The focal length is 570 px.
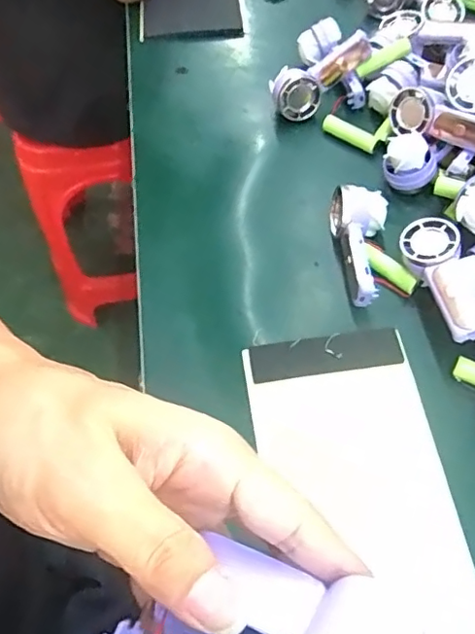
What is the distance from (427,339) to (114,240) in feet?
3.761

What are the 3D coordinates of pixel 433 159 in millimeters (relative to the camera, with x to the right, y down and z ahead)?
(153, -122, 432)

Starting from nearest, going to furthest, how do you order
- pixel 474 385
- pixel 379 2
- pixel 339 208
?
pixel 474 385 → pixel 339 208 → pixel 379 2

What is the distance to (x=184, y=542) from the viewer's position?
0.626 ft

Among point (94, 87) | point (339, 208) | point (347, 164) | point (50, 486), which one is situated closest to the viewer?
point (50, 486)

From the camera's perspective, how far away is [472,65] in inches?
16.06

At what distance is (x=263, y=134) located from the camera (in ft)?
1.644

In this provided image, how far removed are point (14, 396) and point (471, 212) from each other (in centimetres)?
30.7

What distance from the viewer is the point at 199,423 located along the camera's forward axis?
0.215 meters

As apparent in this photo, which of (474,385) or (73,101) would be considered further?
(73,101)

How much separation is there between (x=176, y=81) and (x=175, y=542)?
1.532 ft

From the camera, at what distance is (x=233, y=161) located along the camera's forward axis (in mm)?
490

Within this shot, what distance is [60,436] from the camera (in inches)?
7.67

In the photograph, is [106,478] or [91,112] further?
[91,112]

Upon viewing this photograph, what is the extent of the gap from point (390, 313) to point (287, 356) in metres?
0.080

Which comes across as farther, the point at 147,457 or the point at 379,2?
the point at 379,2

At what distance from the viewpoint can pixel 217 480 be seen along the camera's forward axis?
20.7cm

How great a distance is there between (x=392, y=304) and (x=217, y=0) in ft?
1.359

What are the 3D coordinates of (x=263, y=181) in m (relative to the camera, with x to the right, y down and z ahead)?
(0.023, -0.116, 0.480)

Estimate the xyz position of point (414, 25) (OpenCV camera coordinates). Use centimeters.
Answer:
(16.5, -27.1, 51.0)

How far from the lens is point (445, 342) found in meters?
0.384

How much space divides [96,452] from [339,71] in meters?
0.424

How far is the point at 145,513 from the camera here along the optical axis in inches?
7.48
